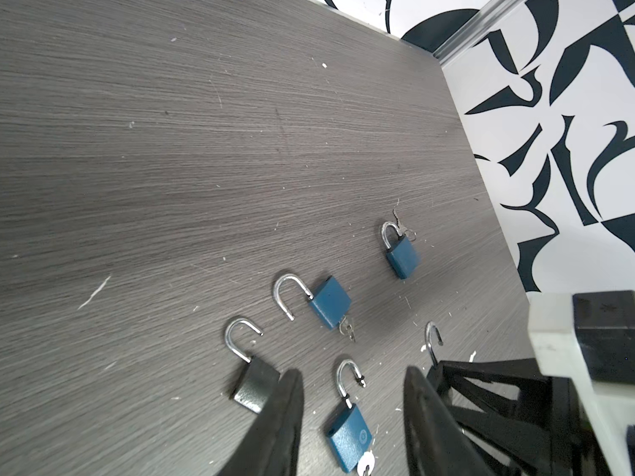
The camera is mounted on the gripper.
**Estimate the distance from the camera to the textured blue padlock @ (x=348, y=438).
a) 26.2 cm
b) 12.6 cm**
a)

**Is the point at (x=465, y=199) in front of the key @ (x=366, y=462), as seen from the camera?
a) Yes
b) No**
b)

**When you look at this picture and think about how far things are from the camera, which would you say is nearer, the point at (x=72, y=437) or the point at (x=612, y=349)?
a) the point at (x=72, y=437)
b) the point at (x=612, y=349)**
b)

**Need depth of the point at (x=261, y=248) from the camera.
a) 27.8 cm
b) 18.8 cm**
a)

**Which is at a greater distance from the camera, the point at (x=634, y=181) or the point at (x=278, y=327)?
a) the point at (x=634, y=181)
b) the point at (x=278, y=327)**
a)

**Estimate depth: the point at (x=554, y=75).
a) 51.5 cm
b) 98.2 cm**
a)

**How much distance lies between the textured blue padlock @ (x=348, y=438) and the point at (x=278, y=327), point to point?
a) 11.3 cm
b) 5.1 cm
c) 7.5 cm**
a)

